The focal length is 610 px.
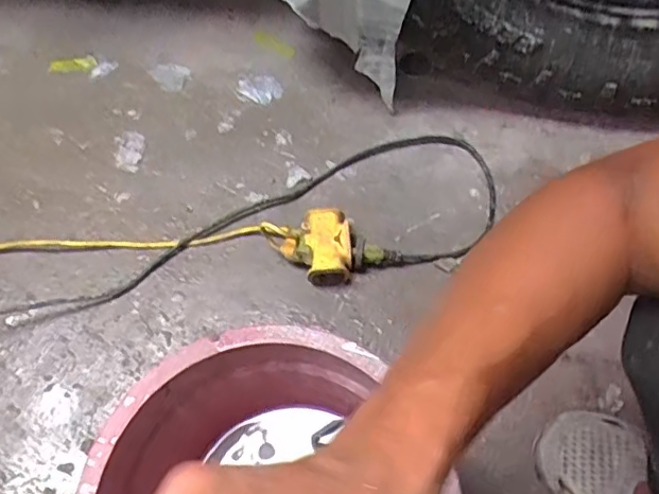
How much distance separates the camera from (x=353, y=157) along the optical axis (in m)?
0.815

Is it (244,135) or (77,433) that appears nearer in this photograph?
(77,433)

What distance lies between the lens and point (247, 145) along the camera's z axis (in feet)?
2.733

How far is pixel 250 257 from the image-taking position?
2.472 feet

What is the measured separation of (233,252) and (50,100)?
0.377 meters

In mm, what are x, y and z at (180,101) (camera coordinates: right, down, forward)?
(-209, -205, 859)

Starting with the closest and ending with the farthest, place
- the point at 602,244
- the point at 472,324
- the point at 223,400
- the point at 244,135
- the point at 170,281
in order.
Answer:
the point at 472,324 < the point at 602,244 < the point at 223,400 < the point at 170,281 < the point at 244,135

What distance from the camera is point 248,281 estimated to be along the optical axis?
745 millimetres

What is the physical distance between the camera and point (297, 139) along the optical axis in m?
0.825

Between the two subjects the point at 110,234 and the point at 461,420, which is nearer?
the point at 461,420

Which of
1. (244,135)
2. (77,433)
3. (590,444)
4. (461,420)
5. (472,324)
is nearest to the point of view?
(461,420)

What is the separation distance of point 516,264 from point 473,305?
0.034 meters

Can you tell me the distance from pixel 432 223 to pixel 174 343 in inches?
13.48

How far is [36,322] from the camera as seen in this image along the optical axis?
73.7cm

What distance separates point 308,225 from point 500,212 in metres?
0.237

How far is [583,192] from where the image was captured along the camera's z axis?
32.3cm

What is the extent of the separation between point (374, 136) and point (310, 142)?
8.5 centimetres

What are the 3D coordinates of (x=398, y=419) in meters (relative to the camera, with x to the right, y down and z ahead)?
(0.027, 0.068, 0.240)

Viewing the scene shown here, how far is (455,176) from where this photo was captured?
30.82 inches

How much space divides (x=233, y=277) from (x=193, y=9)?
0.443 meters

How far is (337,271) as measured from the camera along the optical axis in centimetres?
70.6

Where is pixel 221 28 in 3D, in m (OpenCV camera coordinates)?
(-0.159, -0.322, 0.899)
